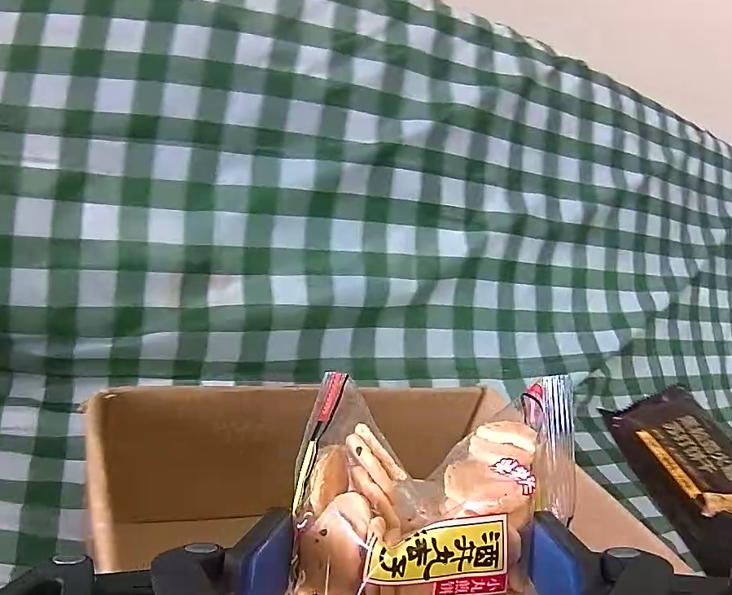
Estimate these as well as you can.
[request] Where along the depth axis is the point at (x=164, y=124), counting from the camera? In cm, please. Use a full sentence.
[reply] The point at (x=164, y=124) sits 52.0 cm from the camera.
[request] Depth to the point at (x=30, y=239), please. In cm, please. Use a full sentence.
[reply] The distance between the lens and the point at (x=30, y=239) is 45.2 cm.
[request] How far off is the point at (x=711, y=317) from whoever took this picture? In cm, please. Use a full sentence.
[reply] The point at (x=711, y=317) lies at roughly 90.2 cm from the camera.
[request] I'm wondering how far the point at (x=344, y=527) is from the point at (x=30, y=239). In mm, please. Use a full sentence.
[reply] The Euclidean distance from the point at (x=30, y=239) to the point at (x=344, y=527) measures 435 mm.
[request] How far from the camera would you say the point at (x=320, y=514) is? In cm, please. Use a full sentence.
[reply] Along the camera's viewing axis, the point at (x=320, y=514) is 13.9 cm out.
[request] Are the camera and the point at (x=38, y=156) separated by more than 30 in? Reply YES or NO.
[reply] NO
